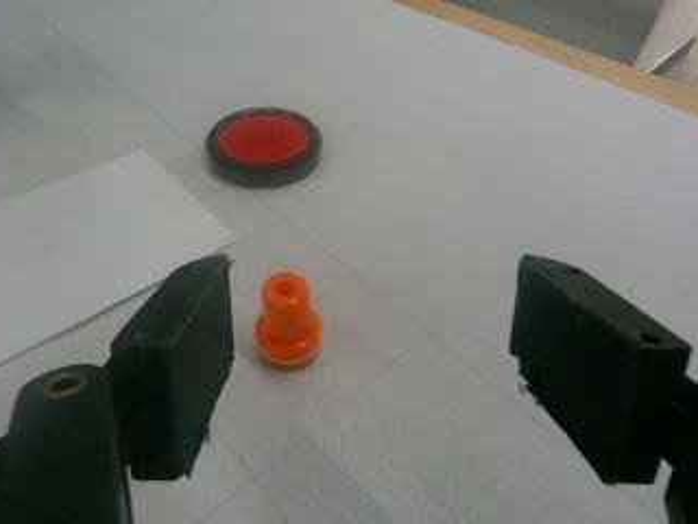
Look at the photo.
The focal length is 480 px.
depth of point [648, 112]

Around 35.5 centimeters

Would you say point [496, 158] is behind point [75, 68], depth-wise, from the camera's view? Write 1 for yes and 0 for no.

0

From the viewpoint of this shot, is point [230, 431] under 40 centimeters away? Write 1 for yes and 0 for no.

1

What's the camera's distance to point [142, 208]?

Around 25.3 centimeters

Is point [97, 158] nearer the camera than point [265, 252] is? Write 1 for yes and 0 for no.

0

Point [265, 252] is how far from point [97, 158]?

Around 13.5 centimeters

